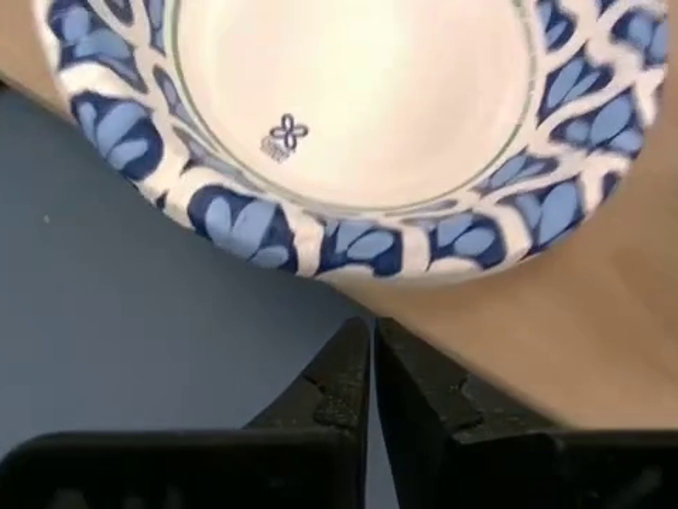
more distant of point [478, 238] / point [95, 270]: point [95, 270]
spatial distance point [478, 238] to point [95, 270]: 145 millimetres
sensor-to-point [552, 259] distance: 179 millimetres
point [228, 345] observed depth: 177 millimetres
